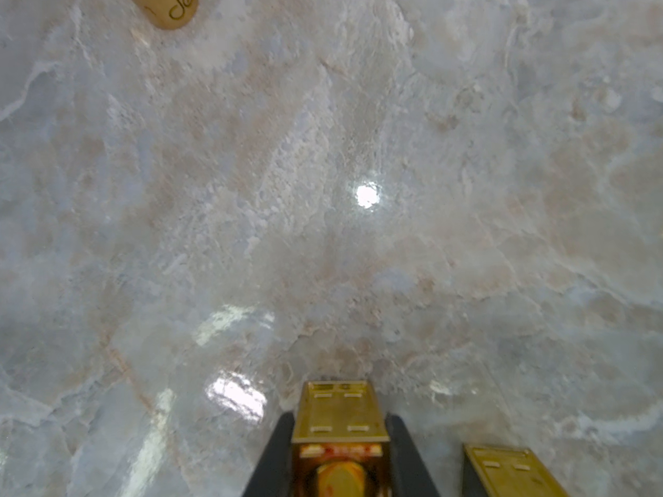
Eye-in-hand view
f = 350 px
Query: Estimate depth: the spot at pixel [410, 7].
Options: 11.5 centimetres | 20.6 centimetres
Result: 11.5 centimetres
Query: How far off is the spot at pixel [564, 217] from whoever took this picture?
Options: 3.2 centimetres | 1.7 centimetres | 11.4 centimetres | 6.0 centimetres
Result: 11.4 centimetres
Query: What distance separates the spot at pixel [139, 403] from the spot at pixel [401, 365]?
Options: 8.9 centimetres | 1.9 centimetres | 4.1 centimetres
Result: 8.9 centimetres
